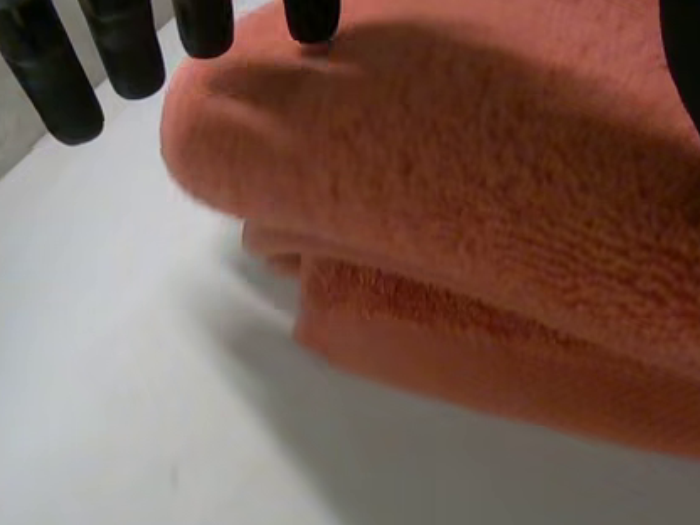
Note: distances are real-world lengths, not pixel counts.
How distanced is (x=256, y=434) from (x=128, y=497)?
1.78 inches

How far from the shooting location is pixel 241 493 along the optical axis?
6.68 inches

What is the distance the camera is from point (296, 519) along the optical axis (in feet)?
0.512

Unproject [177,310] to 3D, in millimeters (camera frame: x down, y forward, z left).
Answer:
(18, 248, 65)

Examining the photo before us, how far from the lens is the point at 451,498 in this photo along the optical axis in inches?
5.63

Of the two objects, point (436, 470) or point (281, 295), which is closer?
point (436, 470)

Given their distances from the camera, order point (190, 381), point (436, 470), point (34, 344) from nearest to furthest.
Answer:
1. point (436, 470)
2. point (190, 381)
3. point (34, 344)

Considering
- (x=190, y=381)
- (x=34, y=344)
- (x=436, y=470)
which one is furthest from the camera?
(x=34, y=344)

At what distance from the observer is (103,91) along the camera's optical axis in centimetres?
59.2

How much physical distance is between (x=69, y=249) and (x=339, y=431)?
0.247 m

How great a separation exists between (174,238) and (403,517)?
0.187 meters

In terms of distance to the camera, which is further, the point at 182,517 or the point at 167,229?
the point at 167,229

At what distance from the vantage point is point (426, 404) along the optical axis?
6.43 inches

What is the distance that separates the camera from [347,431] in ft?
0.551

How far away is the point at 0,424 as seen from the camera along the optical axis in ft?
0.866

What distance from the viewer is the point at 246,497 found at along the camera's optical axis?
168 millimetres

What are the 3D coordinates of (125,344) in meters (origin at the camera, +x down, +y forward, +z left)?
(0.032, 0.252, 0.087)

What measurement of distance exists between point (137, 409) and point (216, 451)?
1.87 inches

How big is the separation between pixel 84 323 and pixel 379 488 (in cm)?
18.2

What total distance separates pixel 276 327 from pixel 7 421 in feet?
0.444

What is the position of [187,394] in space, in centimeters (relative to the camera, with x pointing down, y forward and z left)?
(4.3, 20.9, 5.2)

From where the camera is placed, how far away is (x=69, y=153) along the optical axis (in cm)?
51.3

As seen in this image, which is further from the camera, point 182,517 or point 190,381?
point 190,381
